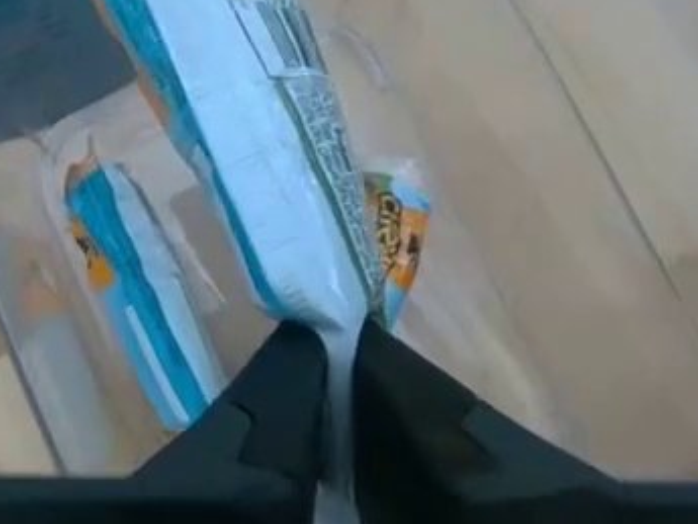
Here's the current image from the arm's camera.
What's the range from the camera to the surface at [583, 168] in centimetres? Roughly is fine.
29 centimeters
How far back from the lens is the surface at [456, 83] in centimetres? Roughly is fine.
29 centimeters
What's the distance to the granola bar @ [320, 302] from the camera position in centimetres? Roughly is fine.
9 centimeters
how far between the surface at [156, 365] and the granola bar @ [320, 302]
Use centimetres. Roughly is fine.
14 centimeters
Estimate the true distance between the surface at [644, 284] and the surface at [421, 415]. Use centimetres. Roughly is fine.
24 centimeters
the depth at the surface at [421, 415] in centimetres? Roughly is fine.
7 centimeters
In terms of distance from the camera, does the surface at [644, 284] exceed the surface at [156, 365]? Write 1 for yes and 0 for no.
1
Which has the larger distance to the camera, the surface at [138, 324] or the surface at [383, 146]?
the surface at [383, 146]
